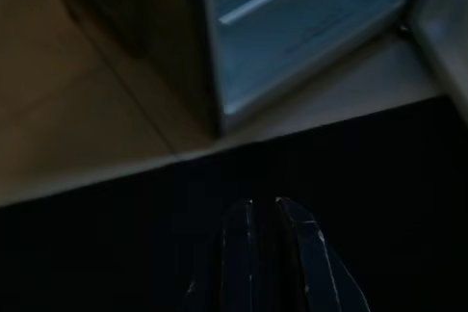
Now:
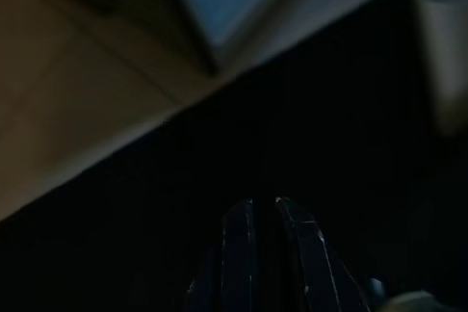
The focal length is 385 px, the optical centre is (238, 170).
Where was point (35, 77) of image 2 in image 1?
[46, 91]
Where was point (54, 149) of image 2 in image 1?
[41, 164]
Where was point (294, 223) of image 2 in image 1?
on the gripper
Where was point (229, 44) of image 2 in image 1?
[239, 116]
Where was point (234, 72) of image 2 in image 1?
[236, 142]
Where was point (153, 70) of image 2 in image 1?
[161, 118]
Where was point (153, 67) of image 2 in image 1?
[161, 116]
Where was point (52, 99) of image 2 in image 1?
[56, 116]
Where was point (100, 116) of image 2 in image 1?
[97, 145]
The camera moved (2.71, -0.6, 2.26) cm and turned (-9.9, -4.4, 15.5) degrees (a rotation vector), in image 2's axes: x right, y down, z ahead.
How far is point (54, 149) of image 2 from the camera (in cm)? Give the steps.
Match in image 1: (41, 164)
Lens distortion: small
Without the rotation = (41, 164) rotated by (9.9, 4.4, -15.5) degrees = (72, 147)
Parallax in x = 72 − 54 = 18 px
Pixels from centre = 72 − 238 = -166 px
Depth = (focal length × move right − pixels from centre × move ahead) / parallax = (385 × 2.71 − (-166) × 2.26) / 18 = (1043.35 − (-375.16)) / 18 = 1418.51 / 18 = 78.8 cm
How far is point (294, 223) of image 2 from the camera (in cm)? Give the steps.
Match in image 1: it moves with the camera, so can't triangulate
Depth ≈ 8.7 cm
